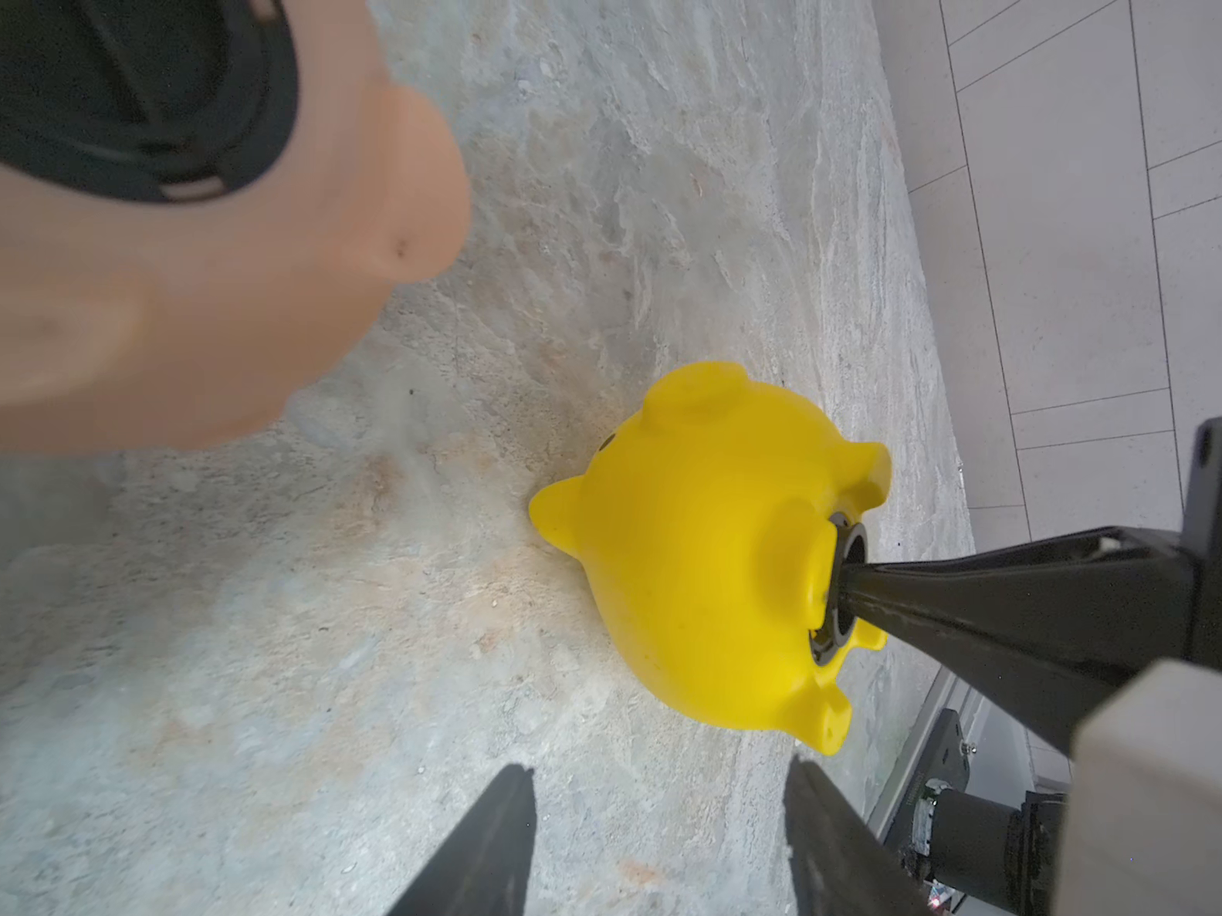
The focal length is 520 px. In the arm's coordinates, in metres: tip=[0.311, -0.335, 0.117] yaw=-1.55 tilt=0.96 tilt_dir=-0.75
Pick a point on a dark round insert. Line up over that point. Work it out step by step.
Dark round insert: pixel (123, 97)
Spot straight below the gripper: (442, 694)
Gap right in the picture ≈ -0.079 m
Gap up in the picture ≈ 0.090 m
Picture right, in the arm's axes = (cos(yaw), sin(yaw)) = (cos(-1.55), sin(-1.55)) = (0.021, -1.000)
Picture up, in the arm's axes = (-sin(yaw), cos(yaw)) = (1.000, 0.021)
Move = gap right * picture right + gap up * picture up = -0.079 * (0.021, -1.000) + 0.090 * (1.000, 0.021) = (0.088, 0.081) m
Goal = tip + move = (0.311, -0.335) + (0.088, 0.081) = (0.399, -0.254) m
Distance to move = sqrt(0.088^2 + 0.081^2) = 0.120 m
Lined up before the move (within 0.02 m)? 0.120 >= 0.02, so no
